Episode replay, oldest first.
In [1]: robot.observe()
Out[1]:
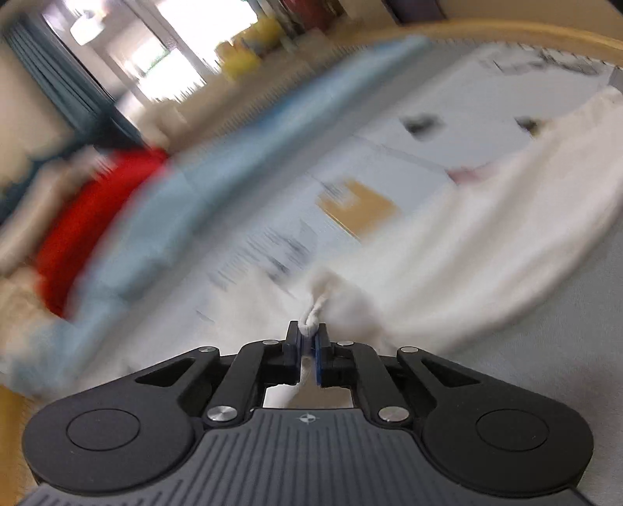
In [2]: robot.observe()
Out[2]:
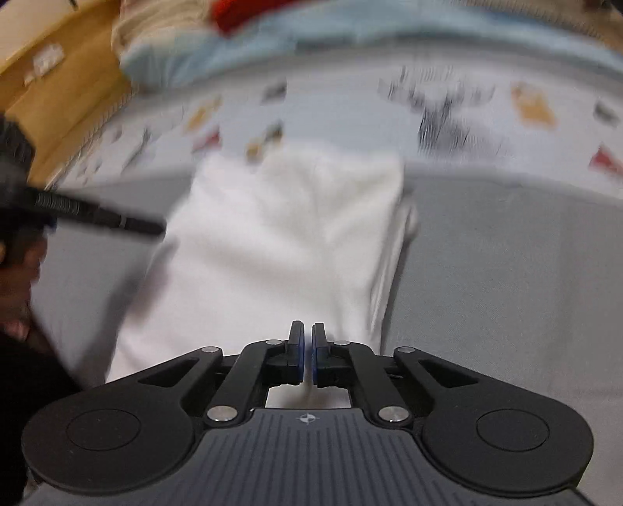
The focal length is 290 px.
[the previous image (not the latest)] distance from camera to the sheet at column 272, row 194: 48.4 centimetres
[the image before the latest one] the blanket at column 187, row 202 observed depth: 57.4 centimetres
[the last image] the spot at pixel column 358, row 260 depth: 18.2 centimetres
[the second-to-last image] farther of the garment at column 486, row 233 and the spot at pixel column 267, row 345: the garment at column 486, row 233
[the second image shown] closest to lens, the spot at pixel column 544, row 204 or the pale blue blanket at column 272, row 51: the spot at pixel column 544, row 204
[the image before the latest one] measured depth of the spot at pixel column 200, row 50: 147.7 centimetres
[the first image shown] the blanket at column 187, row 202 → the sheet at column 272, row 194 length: 21.6 centimetres
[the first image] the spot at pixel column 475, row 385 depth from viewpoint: 6.2 centimetres
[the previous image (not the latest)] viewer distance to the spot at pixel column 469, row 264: 21.2 centimetres
